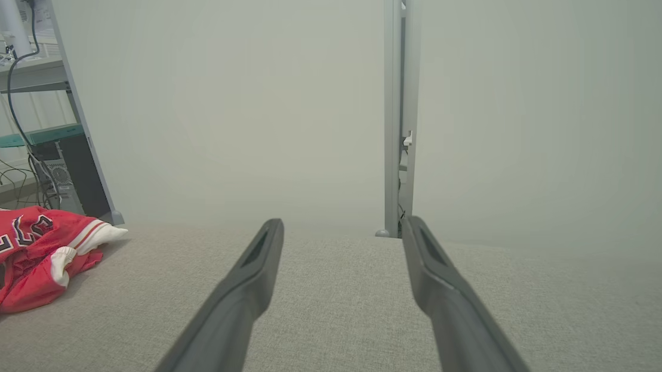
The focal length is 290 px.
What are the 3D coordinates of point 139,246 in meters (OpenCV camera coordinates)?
(-0.322, 0.102, 0.497)

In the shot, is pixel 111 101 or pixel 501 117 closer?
pixel 501 117

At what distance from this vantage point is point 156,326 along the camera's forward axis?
30.3 centimetres

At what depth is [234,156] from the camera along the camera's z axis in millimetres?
834

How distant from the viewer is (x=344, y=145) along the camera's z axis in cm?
73.3

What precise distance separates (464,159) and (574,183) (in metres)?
0.227

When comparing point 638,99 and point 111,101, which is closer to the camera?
point 638,99

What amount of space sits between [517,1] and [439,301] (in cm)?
67.4

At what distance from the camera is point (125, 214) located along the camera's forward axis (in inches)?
41.32

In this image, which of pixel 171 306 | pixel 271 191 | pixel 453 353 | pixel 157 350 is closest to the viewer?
pixel 453 353

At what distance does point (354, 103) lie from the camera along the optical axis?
694 mm

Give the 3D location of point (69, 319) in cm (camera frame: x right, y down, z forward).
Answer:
(-29.4, 15.0, 32.2)

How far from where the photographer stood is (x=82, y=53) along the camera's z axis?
0.877 meters

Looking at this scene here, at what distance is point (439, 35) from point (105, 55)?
89.6cm

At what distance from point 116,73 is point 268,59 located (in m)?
0.490

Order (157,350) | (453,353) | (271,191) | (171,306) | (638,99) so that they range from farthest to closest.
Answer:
(271,191)
(638,99)
(171,306)
(157,350)
(453,353)

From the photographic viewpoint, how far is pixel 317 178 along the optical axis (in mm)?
781

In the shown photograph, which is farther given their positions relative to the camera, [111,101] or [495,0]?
[111,101]

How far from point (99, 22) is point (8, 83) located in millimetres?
557

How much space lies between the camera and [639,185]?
556 mm

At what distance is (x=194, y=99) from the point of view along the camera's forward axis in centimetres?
81.3

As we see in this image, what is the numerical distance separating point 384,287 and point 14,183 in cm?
289.8

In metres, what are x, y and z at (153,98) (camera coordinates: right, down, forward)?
(-0.502, -0.247, 0.852)
